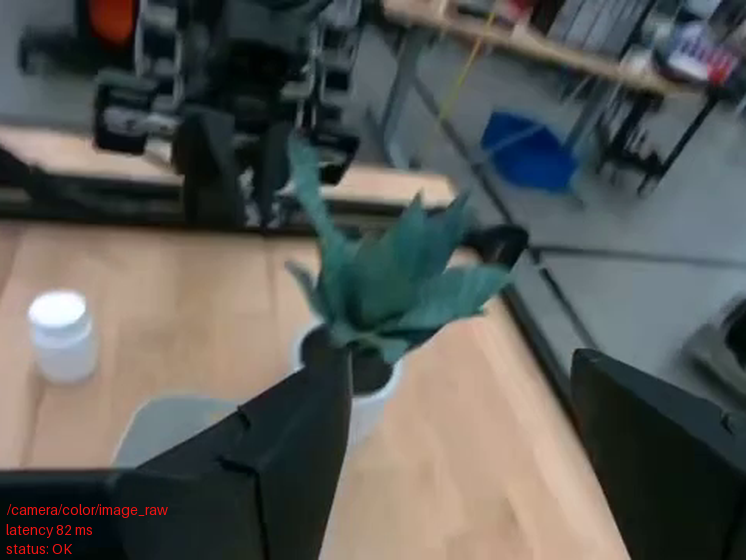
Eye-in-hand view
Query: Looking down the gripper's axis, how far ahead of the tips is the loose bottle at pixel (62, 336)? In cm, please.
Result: Roughly 23 cm
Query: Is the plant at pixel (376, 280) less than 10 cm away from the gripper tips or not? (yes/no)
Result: No
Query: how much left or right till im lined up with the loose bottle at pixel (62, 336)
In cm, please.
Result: Left 27 cm
